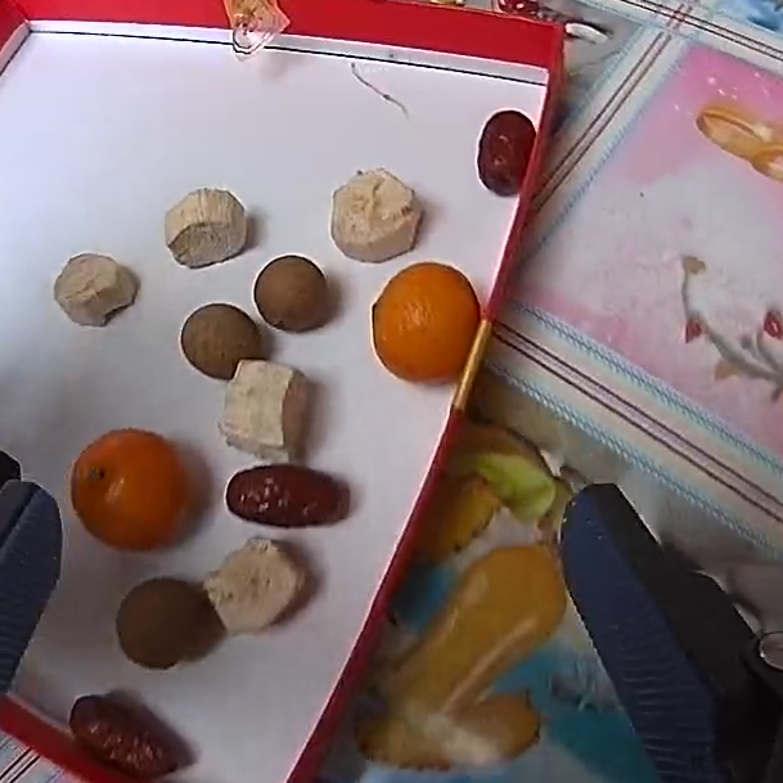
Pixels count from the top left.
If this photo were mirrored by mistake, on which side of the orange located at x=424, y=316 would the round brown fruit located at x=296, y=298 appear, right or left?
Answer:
right
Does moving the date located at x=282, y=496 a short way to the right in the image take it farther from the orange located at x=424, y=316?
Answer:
no
